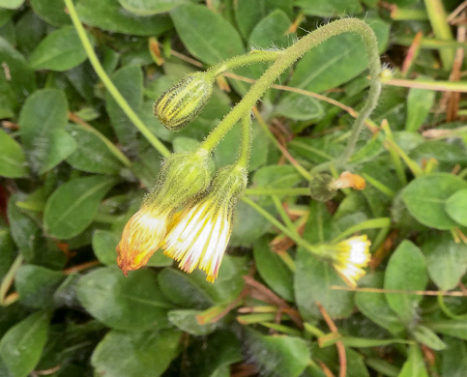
Operator: What is the distance between the camera and the green leaf at x=124, y=299? [millimeters] Answer in JSON.
Robot: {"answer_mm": 154}
Operator: Check which of the spot at x=220, y=220 and the spot at x=67, y=201 is farther from the camera. Answer in JSON.
Robot: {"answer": "spot at x=67, y=201"}
Operator: Any idea how far the green leaf at x=124, y=299 is from the spot at x=67, y=201? [millimeters] Answer in JSON.
Robot: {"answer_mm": 24}
Operator: Range to the spot at x=207, y=304? [millimeters] Answer in JSON.
Robot: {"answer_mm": 157}
Operator: Distance of the spot at x=220, y=220 relative to the spot at x=254, y=306? [millimeters] Answer in JSON.
Robot: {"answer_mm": 49}
Operator: From where this photo was taken, how far away is the spot at x=254, y=306? [millimeters] Answer in JSON.
Robot: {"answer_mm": 162}
